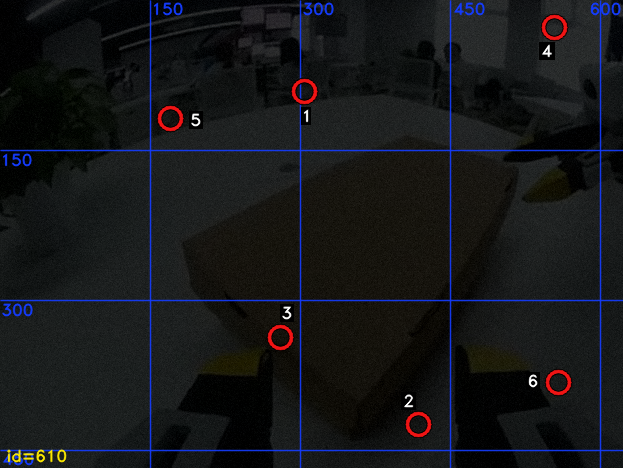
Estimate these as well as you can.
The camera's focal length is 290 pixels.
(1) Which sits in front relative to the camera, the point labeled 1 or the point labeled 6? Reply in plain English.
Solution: Should be the point labeled 6.
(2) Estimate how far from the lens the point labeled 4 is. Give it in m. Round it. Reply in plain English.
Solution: Around 2.4 m.
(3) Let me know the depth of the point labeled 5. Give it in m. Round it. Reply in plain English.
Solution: Roughly 4.5 m from the viewpoint.
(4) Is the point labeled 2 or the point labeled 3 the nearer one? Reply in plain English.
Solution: Going with the point labeled 3.
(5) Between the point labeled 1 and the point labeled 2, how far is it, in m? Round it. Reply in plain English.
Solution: Roughly 2.9 m in a straight line.
